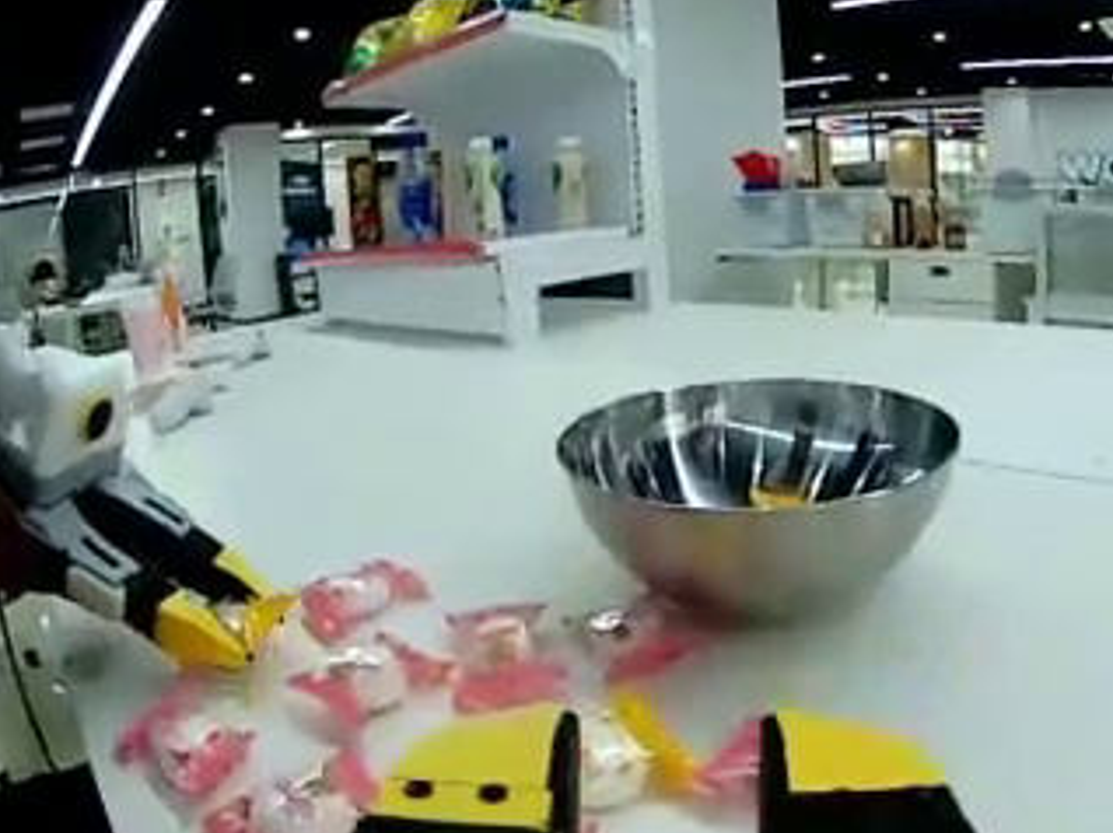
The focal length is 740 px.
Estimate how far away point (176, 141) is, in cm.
605.3
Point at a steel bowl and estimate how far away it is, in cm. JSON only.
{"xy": [701, 460], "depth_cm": 41.8}
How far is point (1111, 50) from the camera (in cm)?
535.7
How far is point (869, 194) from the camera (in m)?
2.63
